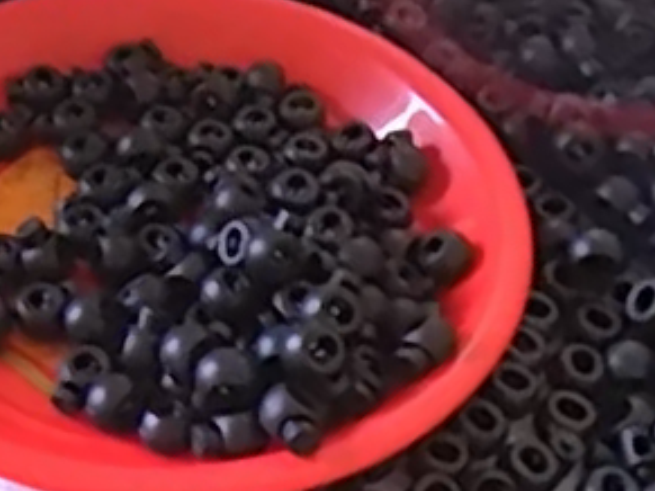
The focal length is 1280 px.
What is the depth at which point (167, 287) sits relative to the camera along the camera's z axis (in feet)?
1.30

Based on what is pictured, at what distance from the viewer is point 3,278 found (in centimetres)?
39.6

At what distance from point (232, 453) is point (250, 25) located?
19.4 cm

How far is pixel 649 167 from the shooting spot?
0.45 metres

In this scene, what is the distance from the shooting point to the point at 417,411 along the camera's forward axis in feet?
1.21

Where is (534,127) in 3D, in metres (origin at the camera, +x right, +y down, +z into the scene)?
(0.070, -0.041, 0.468)

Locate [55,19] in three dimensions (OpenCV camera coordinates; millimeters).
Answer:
(-103, -85, 476)

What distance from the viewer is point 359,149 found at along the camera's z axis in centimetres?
45.8

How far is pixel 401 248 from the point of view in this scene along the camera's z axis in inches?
16.63

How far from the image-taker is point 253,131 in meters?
0.46

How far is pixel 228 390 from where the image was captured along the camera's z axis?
0.36 metres

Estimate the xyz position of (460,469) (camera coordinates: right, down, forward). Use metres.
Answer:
(0.037, 0.065, 0.376)

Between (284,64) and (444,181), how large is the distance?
0.08 metres

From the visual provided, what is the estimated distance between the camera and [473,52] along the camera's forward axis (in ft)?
1.63
